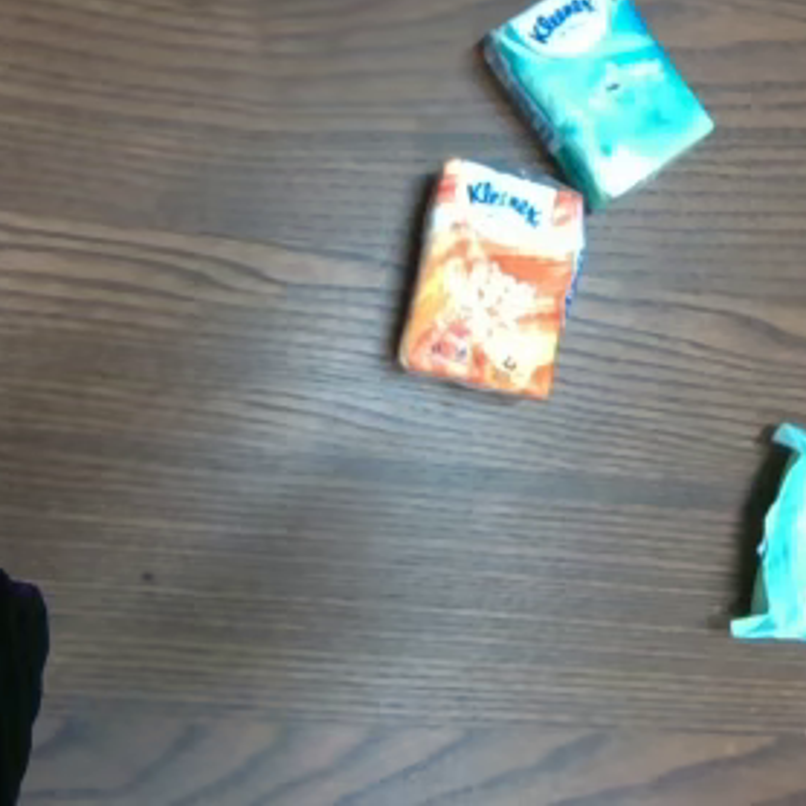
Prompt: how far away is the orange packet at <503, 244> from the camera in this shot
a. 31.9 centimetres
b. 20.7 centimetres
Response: a

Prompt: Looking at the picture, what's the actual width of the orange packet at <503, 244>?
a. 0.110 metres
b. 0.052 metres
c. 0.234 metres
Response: b

